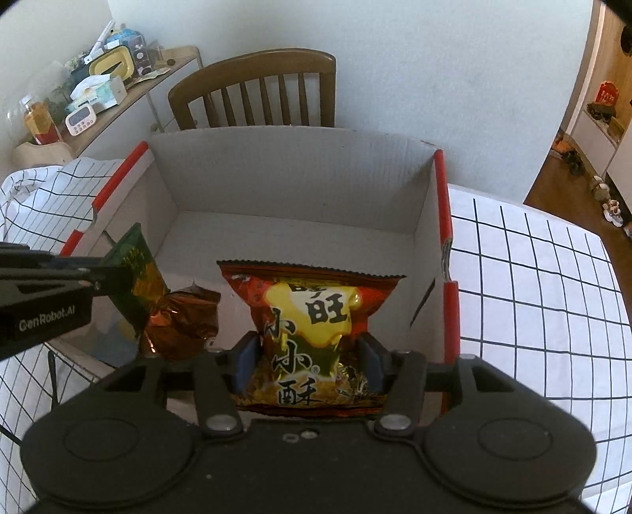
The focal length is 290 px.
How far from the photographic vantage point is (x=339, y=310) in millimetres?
132

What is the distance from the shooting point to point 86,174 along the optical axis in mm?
419

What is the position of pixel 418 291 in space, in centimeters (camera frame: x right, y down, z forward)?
(8.5, 1.7, 22.2)

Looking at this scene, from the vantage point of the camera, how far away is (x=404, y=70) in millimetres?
722

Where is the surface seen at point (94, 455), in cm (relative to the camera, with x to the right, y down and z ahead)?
(-4.2, 3.6, 3.7)

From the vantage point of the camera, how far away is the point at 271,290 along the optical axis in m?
0.136

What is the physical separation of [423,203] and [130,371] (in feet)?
0.808

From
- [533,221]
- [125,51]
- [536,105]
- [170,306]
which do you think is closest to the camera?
[170,306]

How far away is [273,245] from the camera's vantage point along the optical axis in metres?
0.290

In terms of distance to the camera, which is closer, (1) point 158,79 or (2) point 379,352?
(2) point 379,352

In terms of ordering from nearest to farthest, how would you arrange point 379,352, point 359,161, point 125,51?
1. point 379,352
2. point 359,161
3. point 125,51

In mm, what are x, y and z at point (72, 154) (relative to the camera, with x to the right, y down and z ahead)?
(-507, -245, 431)

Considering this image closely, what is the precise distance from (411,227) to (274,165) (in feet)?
0.468

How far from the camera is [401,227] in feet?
0.910

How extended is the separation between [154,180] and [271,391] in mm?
256

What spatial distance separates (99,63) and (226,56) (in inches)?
17.01

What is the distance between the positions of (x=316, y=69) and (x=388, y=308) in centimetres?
69.6

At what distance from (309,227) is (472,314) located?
181mm

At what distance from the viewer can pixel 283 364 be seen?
0.402 feet

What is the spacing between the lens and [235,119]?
75.7 cm

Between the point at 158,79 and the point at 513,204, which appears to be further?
the point at 158,79

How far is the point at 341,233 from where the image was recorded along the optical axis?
0.958ft
